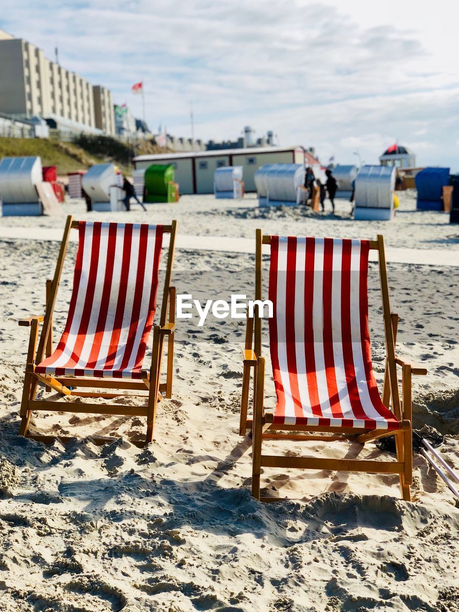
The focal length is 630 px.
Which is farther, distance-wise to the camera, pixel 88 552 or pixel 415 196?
pixel 415 196

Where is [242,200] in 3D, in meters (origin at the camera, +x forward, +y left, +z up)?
(27.76, -0.58, 4.62)

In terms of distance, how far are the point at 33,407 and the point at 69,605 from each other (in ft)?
4.65

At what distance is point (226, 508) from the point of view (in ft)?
9.06

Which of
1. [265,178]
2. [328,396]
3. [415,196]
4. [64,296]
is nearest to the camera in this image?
[328,396]

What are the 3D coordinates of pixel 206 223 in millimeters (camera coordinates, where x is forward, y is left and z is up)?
(15725, 567, 2041)

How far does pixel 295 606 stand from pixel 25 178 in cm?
1677

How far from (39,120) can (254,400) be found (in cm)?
6274

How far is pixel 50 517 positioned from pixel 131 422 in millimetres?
1190

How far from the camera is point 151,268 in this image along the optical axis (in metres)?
4.01

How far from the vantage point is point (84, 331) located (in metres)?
3.88

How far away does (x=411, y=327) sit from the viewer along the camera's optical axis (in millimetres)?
5731

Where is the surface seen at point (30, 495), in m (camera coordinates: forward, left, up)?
(2.78, 0.87, -0.83)

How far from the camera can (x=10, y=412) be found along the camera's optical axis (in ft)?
12.0

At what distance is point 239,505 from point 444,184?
71.7 ft

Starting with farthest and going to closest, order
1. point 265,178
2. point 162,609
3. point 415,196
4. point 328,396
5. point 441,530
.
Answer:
1. point 415,196
2. point 265,178
3. point 328,396
4. point 441,530
5. point 162,609

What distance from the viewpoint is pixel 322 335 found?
11.8ft

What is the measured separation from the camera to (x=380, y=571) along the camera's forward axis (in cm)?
232

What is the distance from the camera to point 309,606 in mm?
2124

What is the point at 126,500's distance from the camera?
9.07ft

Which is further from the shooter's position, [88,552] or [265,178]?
[265,178]

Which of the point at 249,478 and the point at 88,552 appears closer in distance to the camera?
the point at 88,552

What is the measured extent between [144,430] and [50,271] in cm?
505
